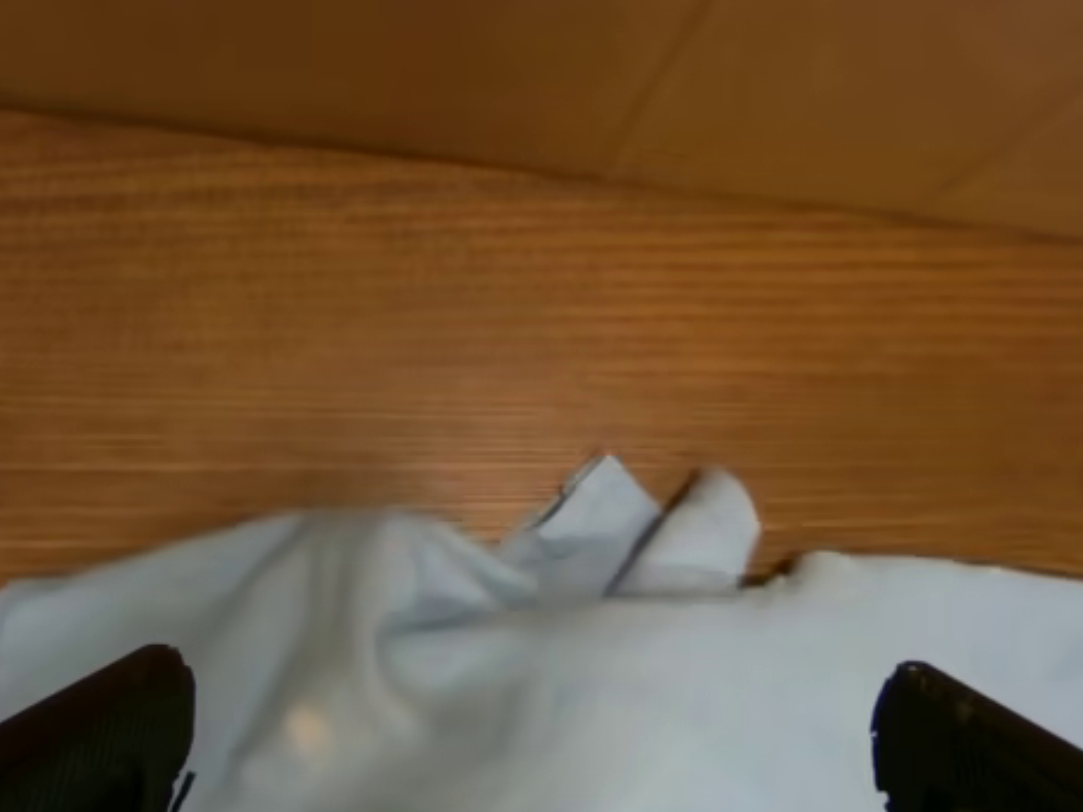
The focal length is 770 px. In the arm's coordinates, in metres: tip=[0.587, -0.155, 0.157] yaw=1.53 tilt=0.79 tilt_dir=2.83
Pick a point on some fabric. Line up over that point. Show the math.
Fabric: at (546, 688)
Going straight down, the gripper lands at: (406, 667)
Gap right in the picture ≈ 0.045 m
Gap up in the picture ≈ -0.006 m
Picture right, in the arm's axes = (cos(yaw), sin(yaw)) = (cos(1.53), sin(1.53)) = (0.041, 0.999)
Picture up, in the arm's axes = (-sin(yaw), cos(yaw)) = (-0.999, 0.041)
Move = gap right · picture right + gap up · picture up = 0.045 · (0.041, 0.999) + (-0.006) · (-0.999, 0.041) = (0.008, 0.045) m
New position = tip + move = (0.587, -0.155) + (0.008, 0.045) = (0.595, -0.110) m
Length of the move = √(0.008² + 0.045²) = 0.046 m
Lined up before the move (within 0.02 m)? 0.046 ≥ 0.02, so no
